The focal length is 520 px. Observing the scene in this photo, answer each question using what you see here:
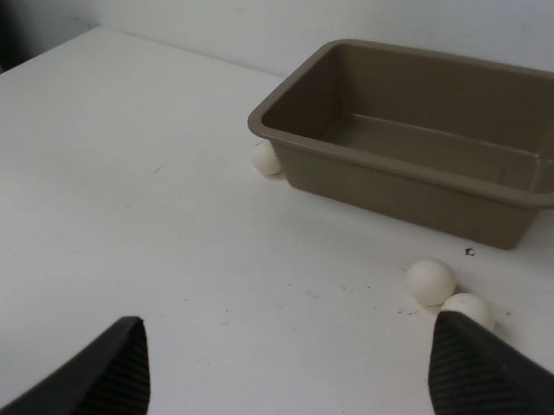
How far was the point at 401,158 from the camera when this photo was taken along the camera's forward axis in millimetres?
619

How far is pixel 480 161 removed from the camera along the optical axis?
605 millimetres

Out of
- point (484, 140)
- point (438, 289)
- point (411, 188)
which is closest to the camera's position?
point (438, 289)

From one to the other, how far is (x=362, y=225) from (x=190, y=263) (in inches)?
7.05

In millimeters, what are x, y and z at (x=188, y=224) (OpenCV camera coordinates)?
(-95, 18, 557)

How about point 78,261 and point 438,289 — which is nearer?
point 438,289

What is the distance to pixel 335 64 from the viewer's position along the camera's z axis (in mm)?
659

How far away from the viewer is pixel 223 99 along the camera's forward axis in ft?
2.49

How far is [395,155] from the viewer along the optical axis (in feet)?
2.04

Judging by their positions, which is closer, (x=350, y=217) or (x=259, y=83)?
(x=350, y=217)

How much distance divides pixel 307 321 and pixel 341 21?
1.361ft

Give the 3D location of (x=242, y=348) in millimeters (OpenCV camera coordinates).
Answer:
(-29, 118, 435)

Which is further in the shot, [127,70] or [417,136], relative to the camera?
[127,70]

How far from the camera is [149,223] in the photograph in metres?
0.56

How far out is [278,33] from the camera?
0.76 meters

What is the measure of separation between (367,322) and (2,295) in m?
0.34

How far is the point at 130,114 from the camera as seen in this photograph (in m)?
0.74

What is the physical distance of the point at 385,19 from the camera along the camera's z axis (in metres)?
0.65

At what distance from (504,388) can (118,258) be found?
19.07 inches

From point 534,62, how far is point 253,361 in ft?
1.44

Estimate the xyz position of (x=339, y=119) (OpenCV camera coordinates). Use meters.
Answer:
(0.082, -0.115, 0.685)

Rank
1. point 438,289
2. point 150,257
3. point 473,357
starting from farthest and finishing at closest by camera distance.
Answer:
point 150,257 → point 438,289 → point 473,357

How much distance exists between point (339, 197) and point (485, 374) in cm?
47.5
